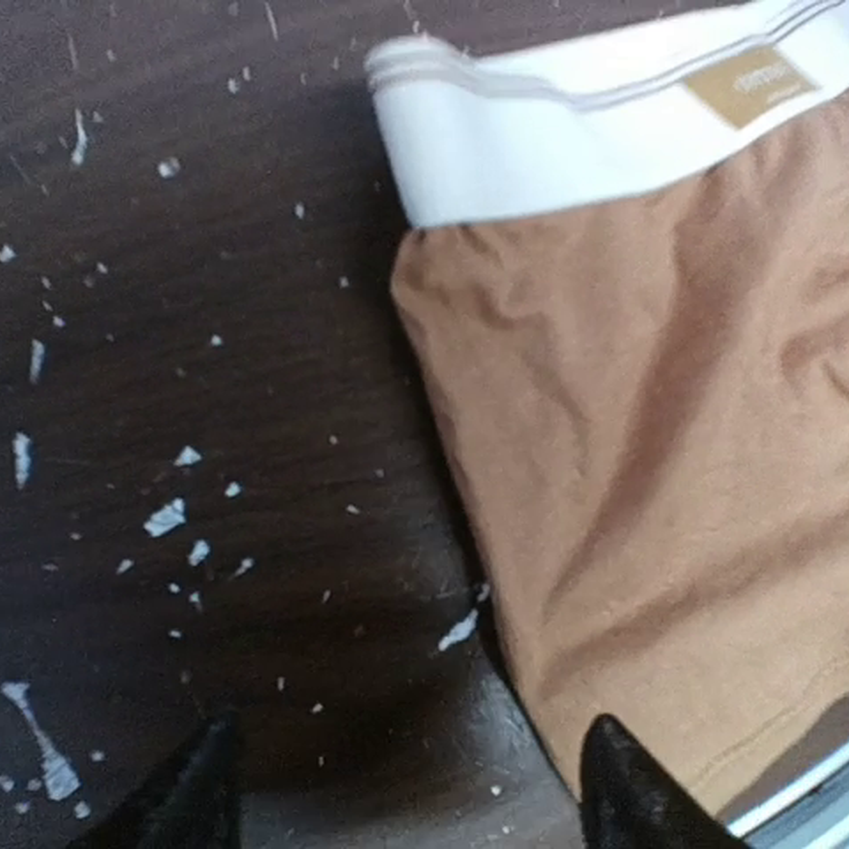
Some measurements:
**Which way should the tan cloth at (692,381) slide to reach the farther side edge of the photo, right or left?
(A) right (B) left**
B

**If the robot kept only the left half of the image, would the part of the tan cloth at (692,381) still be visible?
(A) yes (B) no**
B

